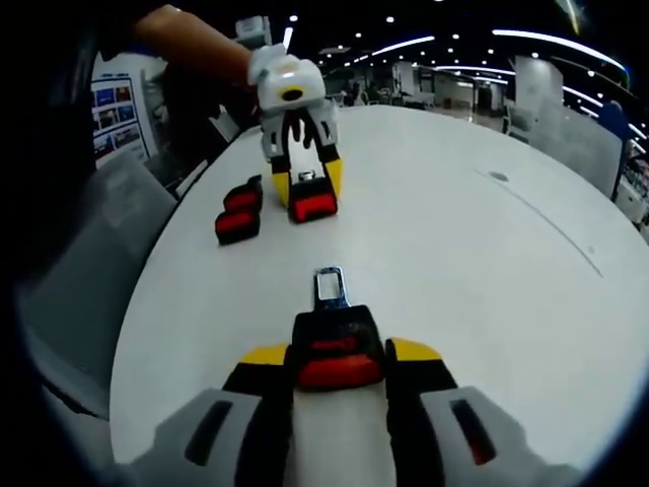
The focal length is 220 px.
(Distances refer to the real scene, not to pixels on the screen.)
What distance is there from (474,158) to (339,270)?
0.412m

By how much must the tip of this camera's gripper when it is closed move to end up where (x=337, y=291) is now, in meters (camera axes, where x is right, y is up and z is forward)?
(0.000, 0.030, 0.028)

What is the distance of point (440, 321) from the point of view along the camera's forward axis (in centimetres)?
12.7

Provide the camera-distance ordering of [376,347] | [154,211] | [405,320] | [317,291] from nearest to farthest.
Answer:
[376,347], [405,320], [317,291], [154,211]

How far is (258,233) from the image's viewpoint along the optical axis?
231 millimetres

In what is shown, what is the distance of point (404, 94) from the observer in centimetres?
407.8

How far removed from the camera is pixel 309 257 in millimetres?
193

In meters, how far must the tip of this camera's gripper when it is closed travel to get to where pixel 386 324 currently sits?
0.035

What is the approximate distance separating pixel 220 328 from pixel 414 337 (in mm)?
143

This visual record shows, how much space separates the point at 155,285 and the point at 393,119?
95.8 centimetres

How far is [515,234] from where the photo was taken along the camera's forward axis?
0.174 metres

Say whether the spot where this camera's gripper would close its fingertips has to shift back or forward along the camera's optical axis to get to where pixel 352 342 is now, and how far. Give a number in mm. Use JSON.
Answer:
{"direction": "back", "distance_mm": 25}

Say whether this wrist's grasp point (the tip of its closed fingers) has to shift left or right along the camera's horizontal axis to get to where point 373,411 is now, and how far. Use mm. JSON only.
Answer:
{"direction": "right", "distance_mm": 19}

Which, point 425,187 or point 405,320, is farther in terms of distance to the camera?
point 425,187

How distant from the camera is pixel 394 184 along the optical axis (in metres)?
0.284

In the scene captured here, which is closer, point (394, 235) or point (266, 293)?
point (266, 293)

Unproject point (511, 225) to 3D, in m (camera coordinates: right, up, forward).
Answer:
(0.214, 0.026, 0.187)

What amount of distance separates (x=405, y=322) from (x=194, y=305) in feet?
0.590

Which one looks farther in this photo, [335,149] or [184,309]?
[335,149]

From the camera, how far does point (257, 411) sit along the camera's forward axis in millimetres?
48

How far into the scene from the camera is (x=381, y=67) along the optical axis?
161.53 inches

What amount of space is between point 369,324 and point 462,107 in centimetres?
641.8

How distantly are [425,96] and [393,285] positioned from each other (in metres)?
5.900

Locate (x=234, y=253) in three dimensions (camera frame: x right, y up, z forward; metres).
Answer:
(-0.104, -0.006, 0.213)

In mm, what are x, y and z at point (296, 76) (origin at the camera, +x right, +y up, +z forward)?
(-35, 172, 162)

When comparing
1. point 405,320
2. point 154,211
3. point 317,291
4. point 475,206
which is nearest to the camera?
point 405,320

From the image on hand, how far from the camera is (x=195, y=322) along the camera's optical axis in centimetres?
15.0
